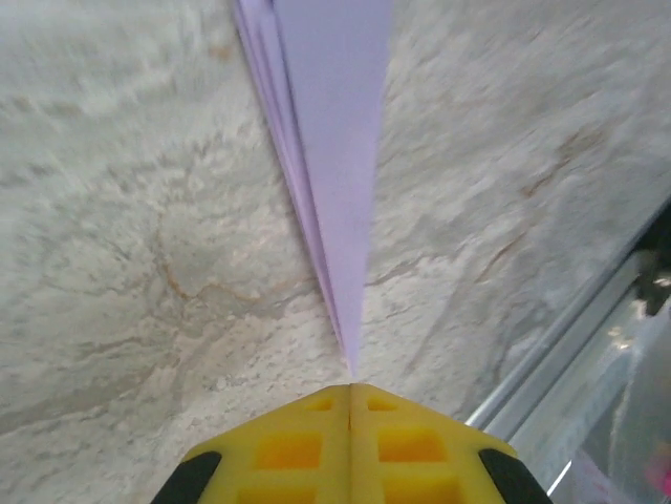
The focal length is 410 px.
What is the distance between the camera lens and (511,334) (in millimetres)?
189

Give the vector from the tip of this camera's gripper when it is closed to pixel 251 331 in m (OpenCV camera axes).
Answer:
(-0.024, -0.015, 0.012)

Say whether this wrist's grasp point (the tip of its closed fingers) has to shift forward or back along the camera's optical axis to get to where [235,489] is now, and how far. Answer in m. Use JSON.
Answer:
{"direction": "back", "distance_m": 0.037}

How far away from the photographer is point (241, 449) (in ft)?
0.212

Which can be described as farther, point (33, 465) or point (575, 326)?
point (575, 326)

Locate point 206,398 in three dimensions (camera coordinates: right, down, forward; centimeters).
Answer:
(-3.4, 3.6, 10.2)

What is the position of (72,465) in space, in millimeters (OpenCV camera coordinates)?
(-57, 46, 87)

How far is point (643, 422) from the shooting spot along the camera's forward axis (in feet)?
1.250

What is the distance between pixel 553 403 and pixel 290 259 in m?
0.212

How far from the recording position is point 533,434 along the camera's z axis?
235 millimetres

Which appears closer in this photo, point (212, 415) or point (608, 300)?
point (212, 415)

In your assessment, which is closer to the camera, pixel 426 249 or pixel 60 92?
pixel 60 92

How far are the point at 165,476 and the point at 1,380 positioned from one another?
4.5 centimetres

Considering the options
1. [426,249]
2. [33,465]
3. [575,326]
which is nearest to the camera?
[33,465]

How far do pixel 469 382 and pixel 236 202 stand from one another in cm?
13.3

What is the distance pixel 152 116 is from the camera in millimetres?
79

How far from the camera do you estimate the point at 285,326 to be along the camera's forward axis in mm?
111

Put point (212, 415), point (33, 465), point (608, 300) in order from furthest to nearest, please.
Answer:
point (608, 300) > point (212, 415) > point (33, 465)

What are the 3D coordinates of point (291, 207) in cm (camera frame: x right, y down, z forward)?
(-1.2, -1.1, 10.3)

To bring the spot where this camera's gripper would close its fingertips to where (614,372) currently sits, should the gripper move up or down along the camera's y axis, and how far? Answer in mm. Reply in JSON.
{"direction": "down", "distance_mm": 51}

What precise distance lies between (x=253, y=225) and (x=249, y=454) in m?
0.051

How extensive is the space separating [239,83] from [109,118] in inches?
1.06

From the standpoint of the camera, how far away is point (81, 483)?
0.089m

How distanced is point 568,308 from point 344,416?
190 millimetres

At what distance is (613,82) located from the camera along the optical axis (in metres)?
0.186

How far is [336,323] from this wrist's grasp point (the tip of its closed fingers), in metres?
0.032

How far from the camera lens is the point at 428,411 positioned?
7.6 centimetres
